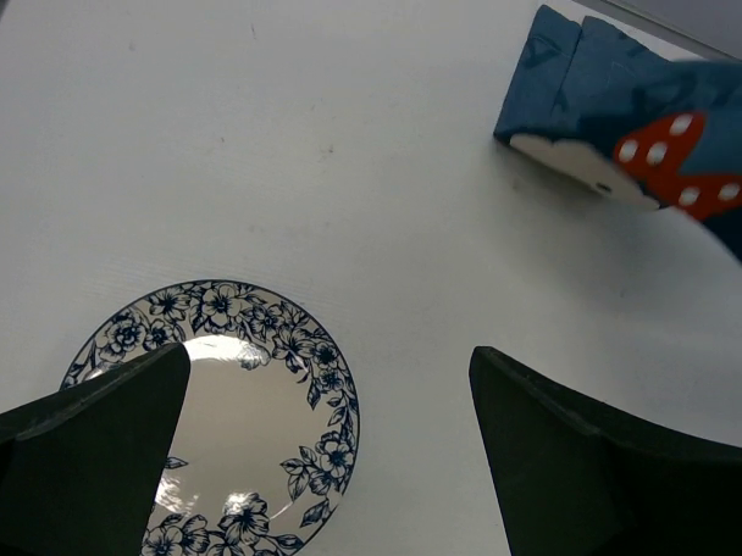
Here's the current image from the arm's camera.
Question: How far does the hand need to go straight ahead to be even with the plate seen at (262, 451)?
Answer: About 2.4 in

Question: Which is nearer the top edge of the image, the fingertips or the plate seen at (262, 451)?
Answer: The fingertips

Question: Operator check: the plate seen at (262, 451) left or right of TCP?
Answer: Left

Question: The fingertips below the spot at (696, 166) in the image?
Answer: Yes

